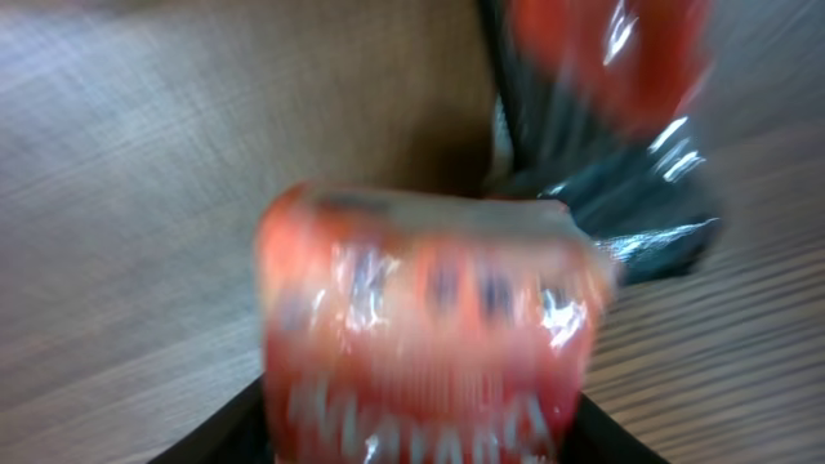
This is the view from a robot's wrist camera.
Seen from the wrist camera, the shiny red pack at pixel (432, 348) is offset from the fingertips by 0.4 cm to the right.
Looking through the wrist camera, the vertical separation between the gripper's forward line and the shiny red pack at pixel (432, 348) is 2.9 cm up.
